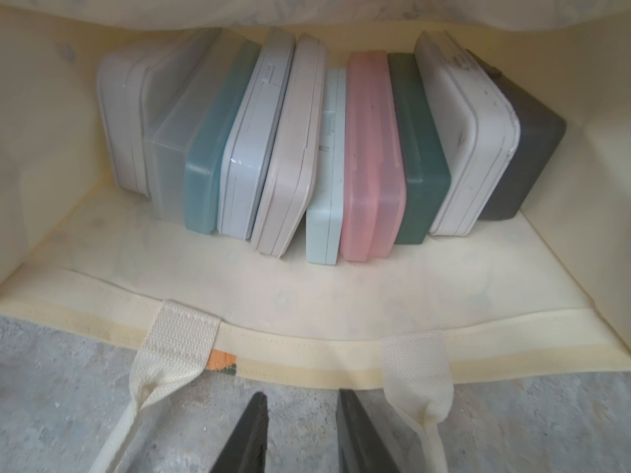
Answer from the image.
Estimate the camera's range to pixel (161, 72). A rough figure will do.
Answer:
17 cm.
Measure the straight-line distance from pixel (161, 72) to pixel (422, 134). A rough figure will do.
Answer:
18 cm.
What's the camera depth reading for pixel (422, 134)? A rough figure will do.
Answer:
19 cm.
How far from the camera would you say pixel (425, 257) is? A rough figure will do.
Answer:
21 cm.
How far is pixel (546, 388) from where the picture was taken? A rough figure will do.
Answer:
18 cm.
